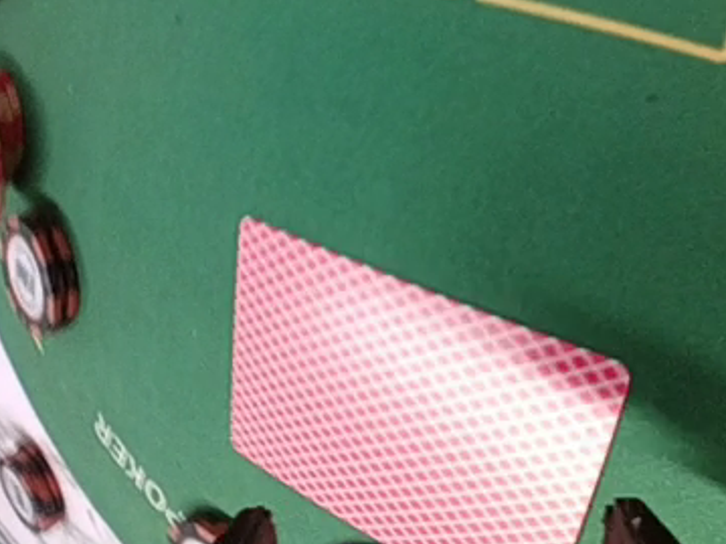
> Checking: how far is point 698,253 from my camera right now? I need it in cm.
~9.5 cm
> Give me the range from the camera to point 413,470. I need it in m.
~0.139 m
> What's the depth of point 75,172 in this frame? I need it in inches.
~7.6 in
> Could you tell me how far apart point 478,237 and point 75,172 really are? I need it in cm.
~13.1 cm
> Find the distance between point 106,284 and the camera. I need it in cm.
~19.7 cm
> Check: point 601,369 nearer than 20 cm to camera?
yes
